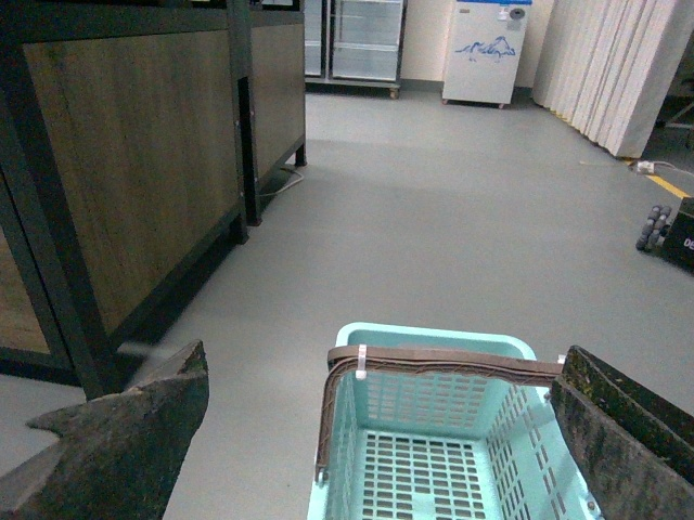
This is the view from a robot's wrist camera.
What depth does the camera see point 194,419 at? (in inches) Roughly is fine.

4

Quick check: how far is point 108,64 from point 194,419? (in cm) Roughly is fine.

72

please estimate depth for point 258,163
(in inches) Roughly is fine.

54

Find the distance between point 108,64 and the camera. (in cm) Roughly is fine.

64

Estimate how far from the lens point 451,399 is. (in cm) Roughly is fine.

65

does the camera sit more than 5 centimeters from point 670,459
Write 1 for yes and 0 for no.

1

